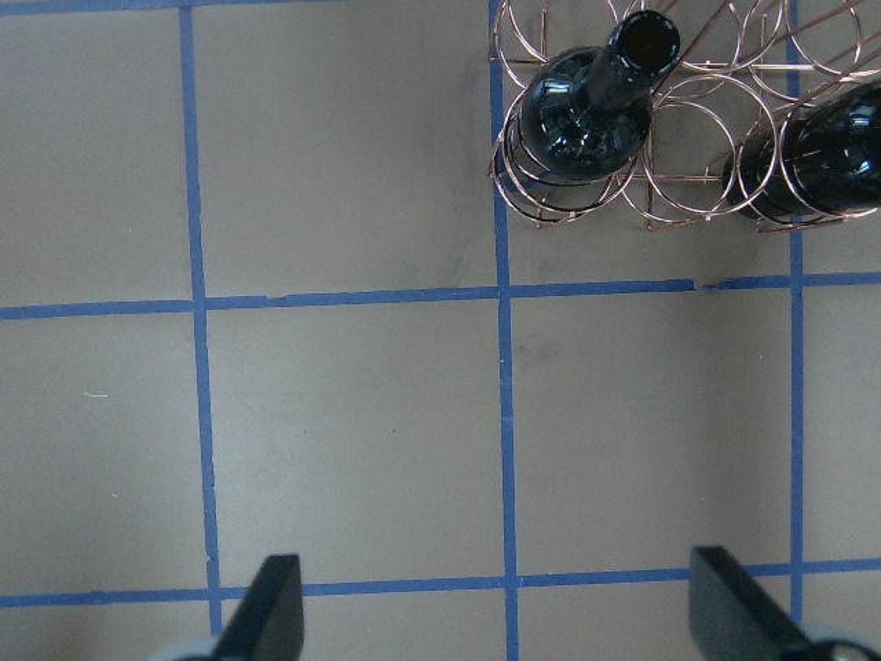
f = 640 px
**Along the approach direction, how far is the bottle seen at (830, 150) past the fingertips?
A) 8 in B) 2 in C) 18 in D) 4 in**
A

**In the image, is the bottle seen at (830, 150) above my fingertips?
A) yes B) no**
A

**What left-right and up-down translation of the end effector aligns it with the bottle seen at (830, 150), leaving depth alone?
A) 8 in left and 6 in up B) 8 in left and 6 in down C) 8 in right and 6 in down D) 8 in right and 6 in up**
D

